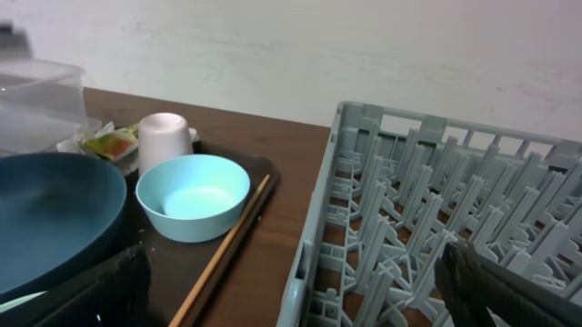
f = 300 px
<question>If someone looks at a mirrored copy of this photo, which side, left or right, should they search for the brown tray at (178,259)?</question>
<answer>right</answer>
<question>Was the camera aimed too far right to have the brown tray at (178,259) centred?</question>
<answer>yes</answer>
